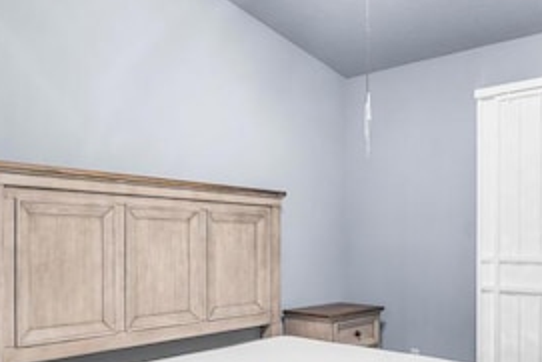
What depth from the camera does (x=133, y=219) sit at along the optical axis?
296cm

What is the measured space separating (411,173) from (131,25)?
7.04 ft

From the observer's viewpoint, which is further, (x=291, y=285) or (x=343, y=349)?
(x=291, y=285)

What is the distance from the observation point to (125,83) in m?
3.23

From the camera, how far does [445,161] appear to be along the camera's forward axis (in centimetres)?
401

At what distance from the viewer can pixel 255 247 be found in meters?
3.56

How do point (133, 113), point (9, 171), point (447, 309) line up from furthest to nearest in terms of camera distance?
1. point (447, 309)
2. point (133, 113)
3. point (9, 171)

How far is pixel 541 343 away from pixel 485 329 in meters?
0.36

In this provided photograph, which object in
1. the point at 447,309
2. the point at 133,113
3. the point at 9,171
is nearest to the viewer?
the point at 9,171

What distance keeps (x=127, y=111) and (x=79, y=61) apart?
336 millimetres

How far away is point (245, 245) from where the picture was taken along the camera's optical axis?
3503mm

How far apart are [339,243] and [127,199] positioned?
6.58 feet

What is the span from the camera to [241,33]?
12.7 ft

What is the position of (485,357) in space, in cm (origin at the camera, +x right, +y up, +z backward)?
(143, -118, -359)

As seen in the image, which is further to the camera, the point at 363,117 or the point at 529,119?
the point at 363,117

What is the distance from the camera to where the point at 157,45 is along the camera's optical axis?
11.1 feet

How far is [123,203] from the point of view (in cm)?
293

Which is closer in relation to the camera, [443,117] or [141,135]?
[141,135]

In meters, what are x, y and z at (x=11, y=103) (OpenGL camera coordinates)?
(-1.18, 0.34, -2.83)

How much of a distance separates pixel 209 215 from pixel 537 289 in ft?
6.88

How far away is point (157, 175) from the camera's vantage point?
3.31m

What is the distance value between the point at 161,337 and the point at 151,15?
177 cm

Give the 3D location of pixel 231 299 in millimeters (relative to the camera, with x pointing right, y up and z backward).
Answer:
(-229, -714, -3392)
